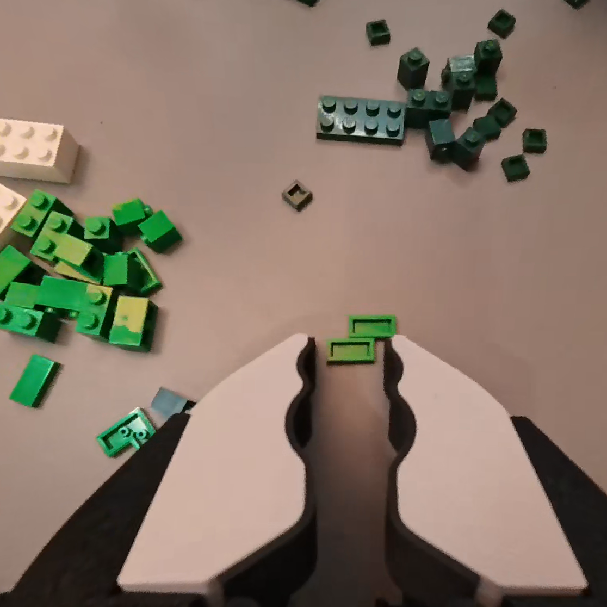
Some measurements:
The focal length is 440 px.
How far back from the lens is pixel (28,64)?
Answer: 20 centimetres
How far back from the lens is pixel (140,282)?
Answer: 16 centimetres
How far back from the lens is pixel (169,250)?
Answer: 16 centimetres
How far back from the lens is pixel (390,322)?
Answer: 15 centimetres
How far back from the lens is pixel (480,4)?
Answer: 19 centimetres
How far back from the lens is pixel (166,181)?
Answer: 17 centimetres
